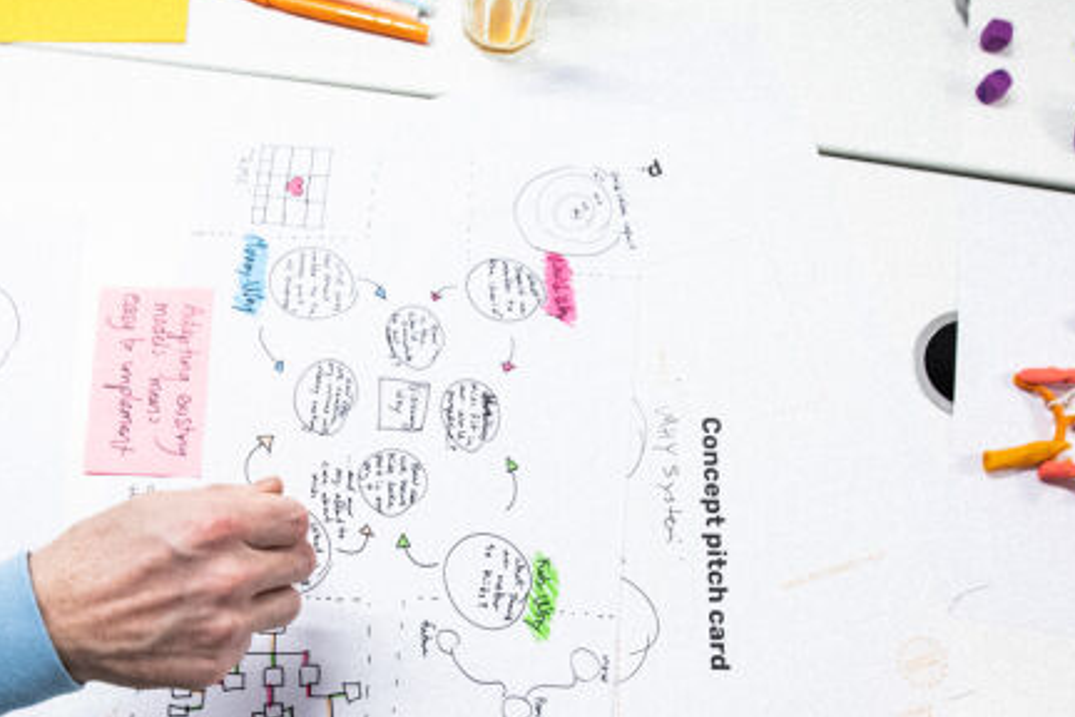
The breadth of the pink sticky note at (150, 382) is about 6.8 centimeters.
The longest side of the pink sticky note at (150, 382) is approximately 10.8 centimeters.
